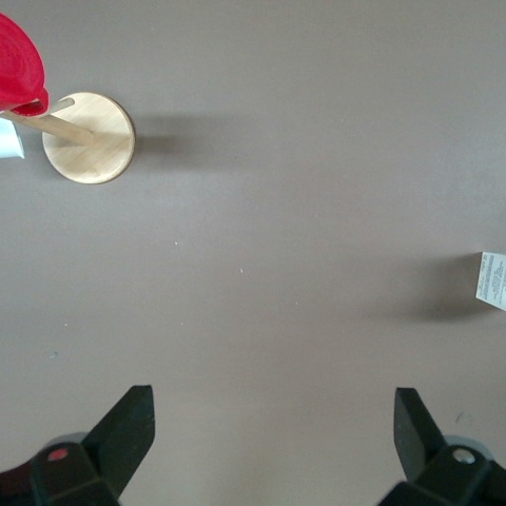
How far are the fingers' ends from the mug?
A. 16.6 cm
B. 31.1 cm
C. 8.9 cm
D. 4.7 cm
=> B.
